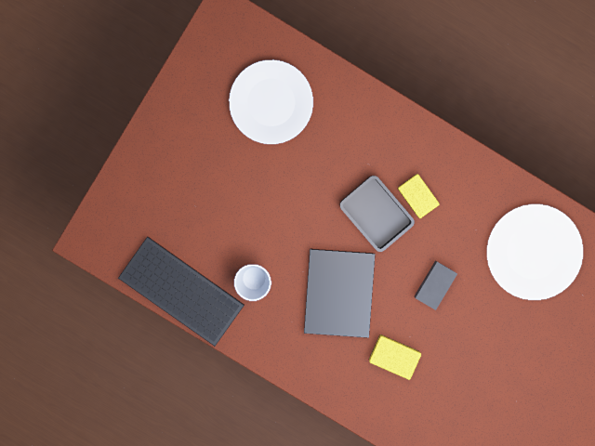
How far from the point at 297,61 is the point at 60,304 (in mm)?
1200

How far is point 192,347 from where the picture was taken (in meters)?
3.689

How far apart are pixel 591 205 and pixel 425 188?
2.974ft

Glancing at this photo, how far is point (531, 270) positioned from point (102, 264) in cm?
108.7

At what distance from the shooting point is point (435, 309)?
2988 mm

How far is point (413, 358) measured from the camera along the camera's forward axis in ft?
9.825

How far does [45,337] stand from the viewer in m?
3.686

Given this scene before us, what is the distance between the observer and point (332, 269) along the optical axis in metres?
2.998

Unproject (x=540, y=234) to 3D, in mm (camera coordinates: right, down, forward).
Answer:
(615, 29, 3013)

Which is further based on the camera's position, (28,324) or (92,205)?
(28,324)

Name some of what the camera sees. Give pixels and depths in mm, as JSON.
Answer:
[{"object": "block", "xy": [435, 285], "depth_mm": 2985}, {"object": "plate", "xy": [535, 252], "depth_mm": 3016}]

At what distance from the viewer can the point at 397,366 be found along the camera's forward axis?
117.95 inches

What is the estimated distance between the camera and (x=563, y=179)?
366.2 cm

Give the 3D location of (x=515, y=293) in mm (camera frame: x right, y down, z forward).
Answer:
(551, 177, 3008)

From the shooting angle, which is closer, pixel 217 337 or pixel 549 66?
pixel 217 337

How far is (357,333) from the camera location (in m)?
3.006

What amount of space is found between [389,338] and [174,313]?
54.7 cm
